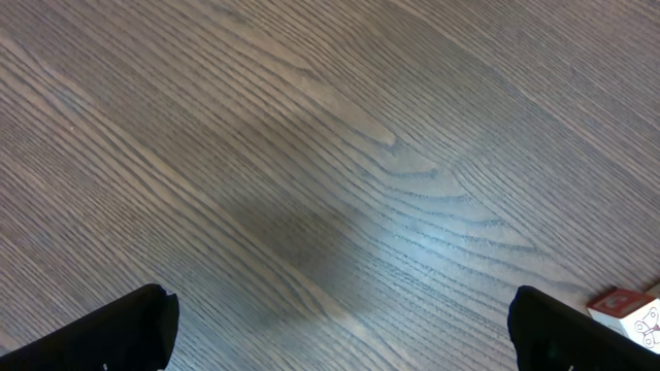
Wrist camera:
Operator: Left or right of the claw is the cube seen at (624,309)?
Robot: right
Operator: Give the vertical distance between the gripper's pointing direction and the cube seen at (624,309) in the hand-mounted camera view. (in inches)
Robot: down by 4.0
Operator: how far forward along the gripper's axis is the cube seen at (624,309) relative to the finger tips
(in inches) Just the number.
Robot: 3.7
